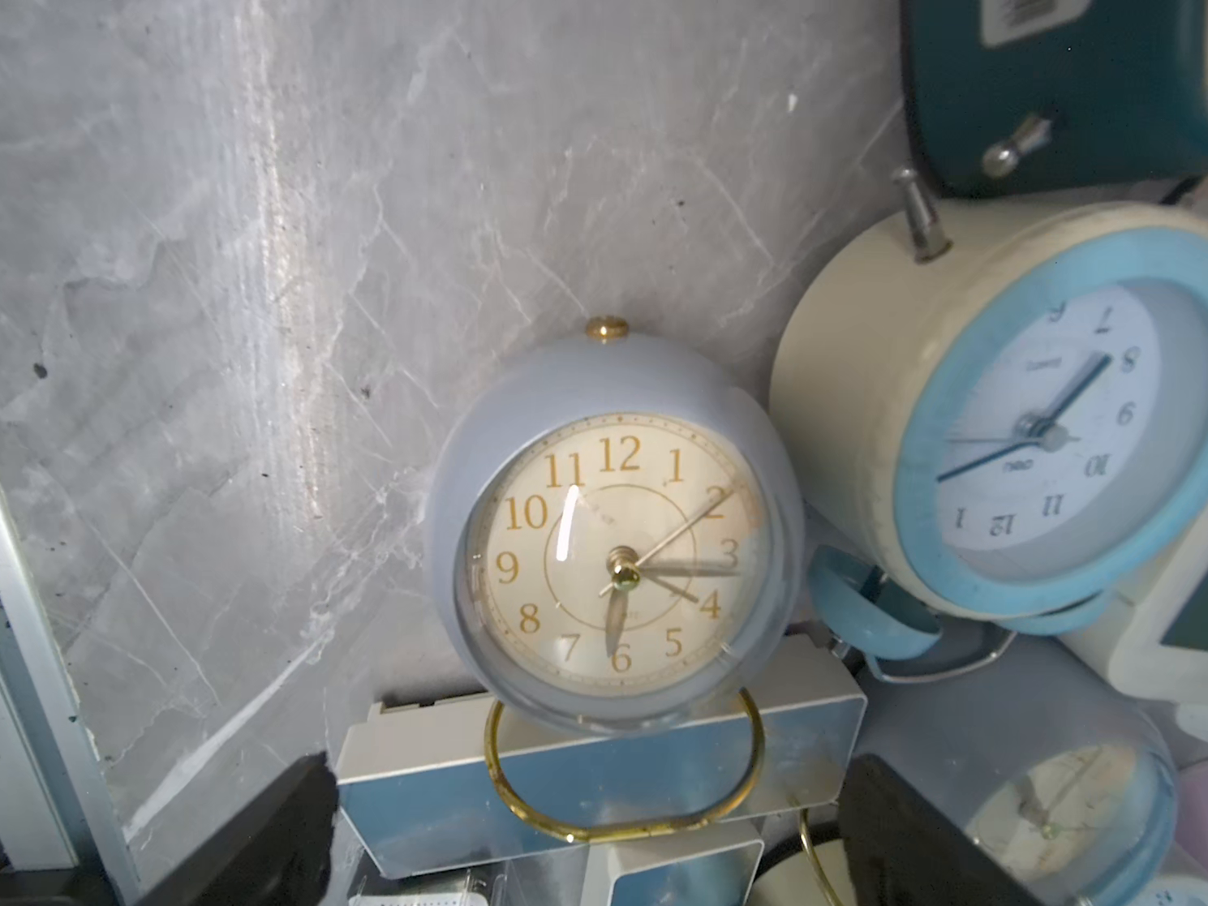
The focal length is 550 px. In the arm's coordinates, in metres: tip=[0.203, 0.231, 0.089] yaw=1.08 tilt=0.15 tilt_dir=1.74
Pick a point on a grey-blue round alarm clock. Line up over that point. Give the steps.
Grey-blue round alarm clock: pixel (618, 557)
Going straight down, the gripper lands at: (575, 649)
Offset right in the image ≈ 0.010 m
Offset up in the image ≈ 0.022 m
Image right, in the arm's axes = (cos(yaw), sin(yaw)) = (cos(1.08), sin(1.08)) = (0.471, 0.882)
Image up, in the arm's axes = (-sin(yaw), cos(yaw)) = (-0.882, 0.471)
Move = offset right × image right + offset up × image up = 0.010 × (0.471, 0.882) + 0.022 × (-0.882, 0.471) = (-0.015, 0.019) m
Target = tip + move = (0.203, 0.231) + (-0.015, 0.019) = (0.188, 0.250) m
Length of the move = √((-0.015)² + 0.019²) = 0.024 m
Lined up before moving (within 0.02 m)? 0.024 ≥ 0.02, so no
